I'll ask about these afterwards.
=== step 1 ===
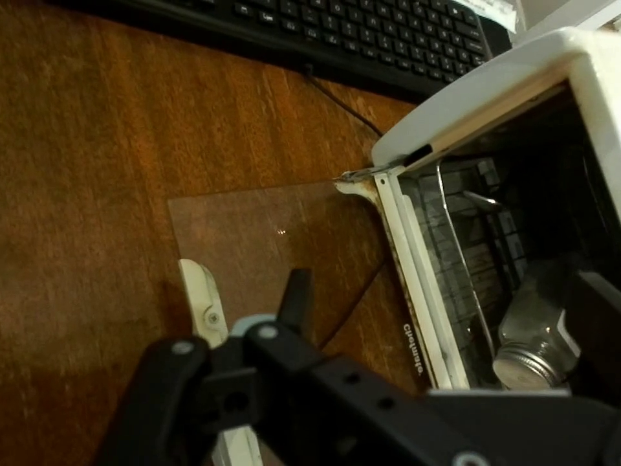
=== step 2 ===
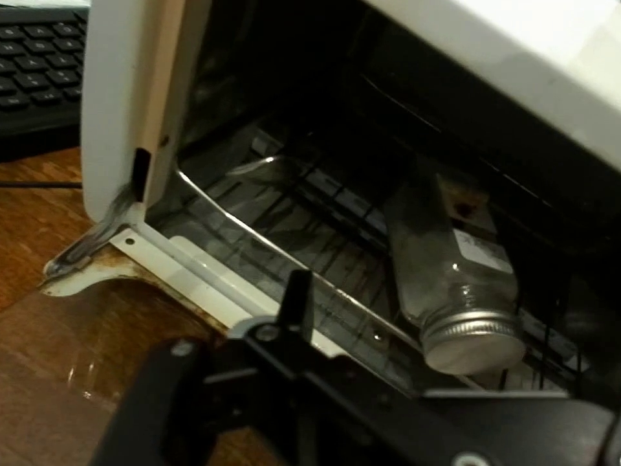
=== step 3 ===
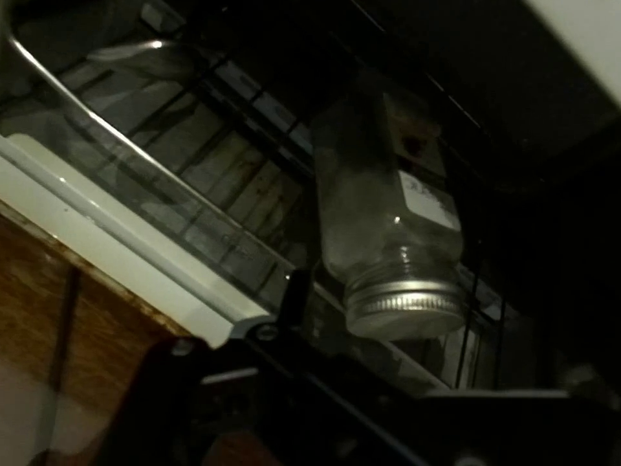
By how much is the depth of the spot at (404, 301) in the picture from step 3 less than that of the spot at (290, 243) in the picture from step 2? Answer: 13.1 centimeters
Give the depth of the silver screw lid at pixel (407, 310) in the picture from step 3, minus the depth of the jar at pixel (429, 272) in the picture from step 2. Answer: -6.1 centimeters
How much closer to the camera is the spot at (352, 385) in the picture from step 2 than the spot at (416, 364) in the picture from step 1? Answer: 26.1 centimeters
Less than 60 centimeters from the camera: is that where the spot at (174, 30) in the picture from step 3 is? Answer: yes
